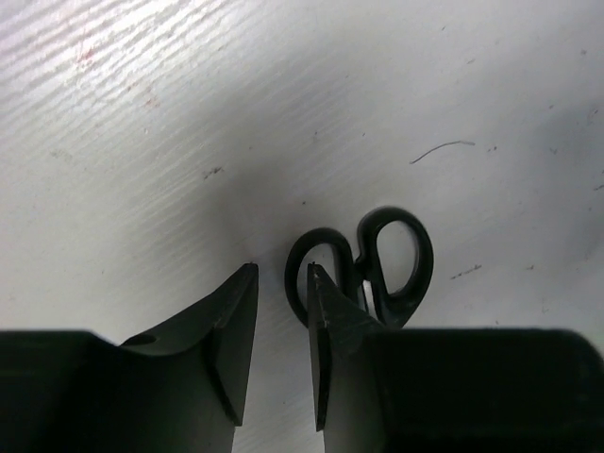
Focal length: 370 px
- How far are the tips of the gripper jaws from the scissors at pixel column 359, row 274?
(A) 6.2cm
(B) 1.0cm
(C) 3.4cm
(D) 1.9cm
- (C)
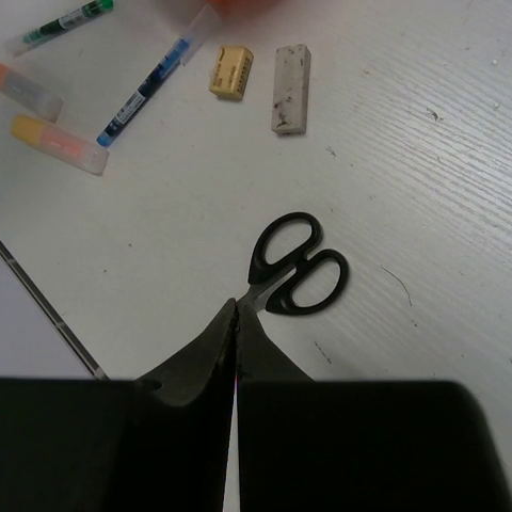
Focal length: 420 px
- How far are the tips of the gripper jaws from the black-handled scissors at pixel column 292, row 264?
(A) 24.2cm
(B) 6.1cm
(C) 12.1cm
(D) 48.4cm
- (C)
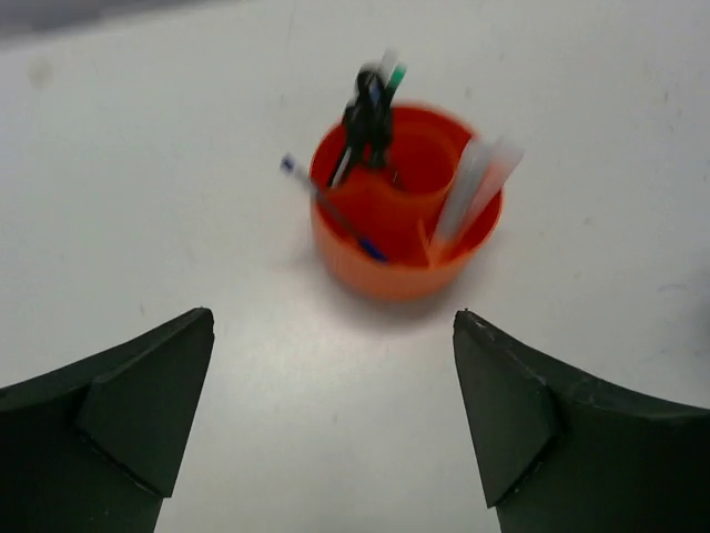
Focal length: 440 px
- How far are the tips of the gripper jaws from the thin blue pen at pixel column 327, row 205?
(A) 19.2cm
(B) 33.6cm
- (A)
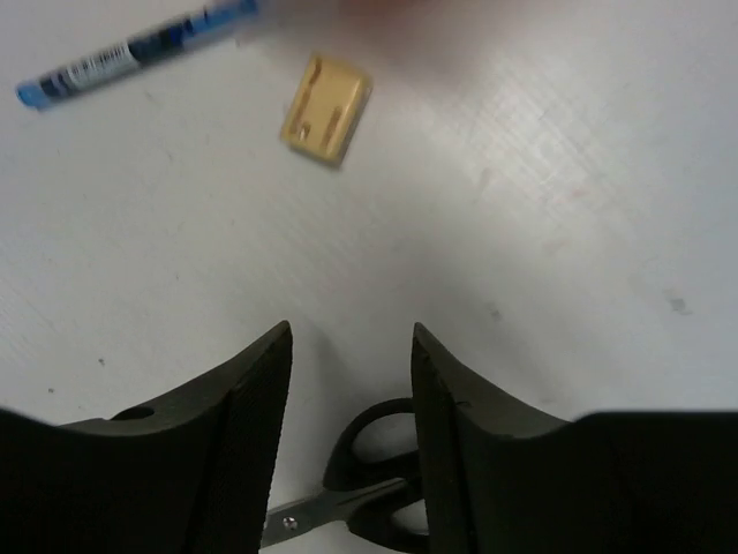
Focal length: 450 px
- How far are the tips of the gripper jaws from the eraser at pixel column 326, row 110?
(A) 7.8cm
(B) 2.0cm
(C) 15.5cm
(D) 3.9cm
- (A)
